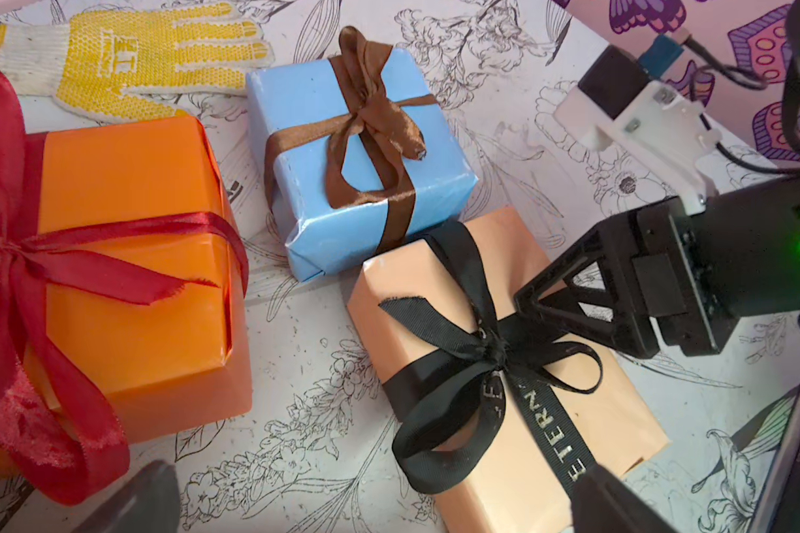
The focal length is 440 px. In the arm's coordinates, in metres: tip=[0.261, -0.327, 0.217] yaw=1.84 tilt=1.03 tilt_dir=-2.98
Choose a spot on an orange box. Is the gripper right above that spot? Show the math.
Orange box: pixel (113, 182)
Where the gripper would land: (324, 514)
Gap right in the image: about -0.121 m
Gap up in the image: about 0.134 m
Image right, in the arm's axes = (cos(yaw), sin(yaw)) = (cos(1.84), sin(1.84)) = (-0.266, 0.964)
Image up, in the arm's axes = (-sin(yaw), cos(yaw)) = (-0.964, -0.266)
Move = gap right * image right + gap up * image up = -0.121 * (-0.266, 0.964) + 0.134 * (-0.964, -0.266) = (-0.097, -0.152) m
Target = tip + move = (0.261, -0.327) + (-0.097, -0.152) = (0.164, -0.479) m
Distance to move = sqrt((-0.097)^2 + (-0.152)^2) = 0.180 m
Lined up (within 0.02 m)? 0.180 >= 0.02, so no
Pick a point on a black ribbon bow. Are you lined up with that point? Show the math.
Black ribbon bow: pixel (485, 350)
Where the gripper would land: (324, 514)
Gap right in the image: about 0.087 m
Gap up in the image: about 0.077 m
Image right, in the arm's axes = (cos(yaw), sin(yaw)) = (cos(1.84), sin(1.84)) = (-0.266, 0.964)
Image up, in the arm's axes = (-sin(yaw), cos(yaw)) = (-0.964, -0.266)
Move = gap right * image right + gap up * image up = 0.087 * (-0.266, 0.964) + 0.077 * (-0.964, -0.266) = (-0.097, 0.063) m
Target = tip + move = (0.261, -0.327) + (-0.097, 0.063) = (0.164, -0.264) m
Distance to move = sqrt((-0.097)^2 + 0.063^2) = 0.116 m
Lined up (within 0.02 m)? 0.116 >= 0.02, so no
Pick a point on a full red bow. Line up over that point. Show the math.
Full red bow: pixel (4, 255)
Where the gripper would land: (324, 514)
Gap right in the image: about -0.149 m
Gap up in the image: about 0.088 m
Image right, in the arm's axes = (cos(yaw), sin(yaw)) = (cos(1.84), sin(1.84)) = (-0.266, 0.964)
Image up, in the arm's axes = (-sin(yaw), cos(yaw)) = (-0.964, -0.266)
Move = gap right * image right + gap up * image up = -0.149 * (-0.266, 0.964) + 0.088 * (-0.964, -0.266) = (-0.045, -0.167) m
Target = tip + move = (0.261, -0.327) + (-0.045, -0.167) = (0.216, -0.494) m
Distance to move = sqrt((-0.045)^2 + (-0.167)^2) = 0.173 m
Lined up to begin with (within 0.02 m)? 0.173 >= 0.02, so no
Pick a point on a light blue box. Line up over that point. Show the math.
Light blue box: pixel (307, 126)
Where the gripper would land: (324, 514)
Gap right in the image: about -0.029 m
Gap up in the image: about 0.210 m
Image right, in the arm's axes = (cos(yaw), sin(yaw)) = (cos(1.84), sin(1.84)) = (-0.266, 0.964)
Image up, in the arm's axes = (-sin(yaw), cos(yaw)) = (-0.964, -0.266)
Move = gap right * image right + gap up * image up = -0.029 * (-0.266, 0.964) + 0.210 * (-0.964, -0.266) = (-0.195, -0.084) m
Target = tip + move = (0.261, -0.327) + (-0.195, -0.084) = (0.066, -0.411) m
Distance to move = sqrt((-0.195)^2 + (-0.084)^2) = 0.212 m
Lined up to begin with (within 0.02 m)? 0.212 >= 0.02, so no
